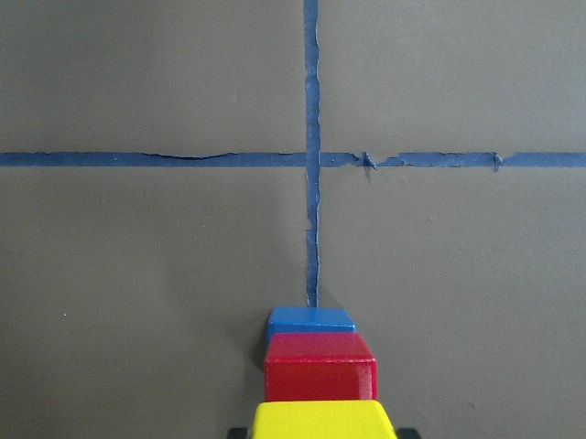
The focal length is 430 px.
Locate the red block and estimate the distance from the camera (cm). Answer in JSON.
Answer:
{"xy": [321, 365], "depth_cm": 19.5}

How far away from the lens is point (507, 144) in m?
0.29

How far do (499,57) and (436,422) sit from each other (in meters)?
0.25

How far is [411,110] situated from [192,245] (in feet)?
0.58

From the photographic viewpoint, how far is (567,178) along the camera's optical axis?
29.0cm

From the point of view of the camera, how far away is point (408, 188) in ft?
0.95

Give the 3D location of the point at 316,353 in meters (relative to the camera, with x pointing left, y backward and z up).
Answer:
(-0.011, -0.202, -0.062)

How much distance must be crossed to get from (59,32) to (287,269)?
22.8 cm

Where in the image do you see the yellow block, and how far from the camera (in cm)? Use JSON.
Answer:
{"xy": [321, 421], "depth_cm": 15.2}

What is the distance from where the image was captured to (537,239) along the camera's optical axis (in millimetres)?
289

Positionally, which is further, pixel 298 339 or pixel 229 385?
pixel 229 385

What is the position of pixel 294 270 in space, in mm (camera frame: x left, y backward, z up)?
(-1, -288, -33)

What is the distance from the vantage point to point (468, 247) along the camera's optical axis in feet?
0.95

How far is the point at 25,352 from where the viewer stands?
11.25 inches

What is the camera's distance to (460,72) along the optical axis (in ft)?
0.96

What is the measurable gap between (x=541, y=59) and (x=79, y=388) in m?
0.39

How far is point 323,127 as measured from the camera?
0.29 meters

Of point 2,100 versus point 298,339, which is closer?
point 298,339

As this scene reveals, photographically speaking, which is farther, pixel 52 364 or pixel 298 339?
pixel 52 364
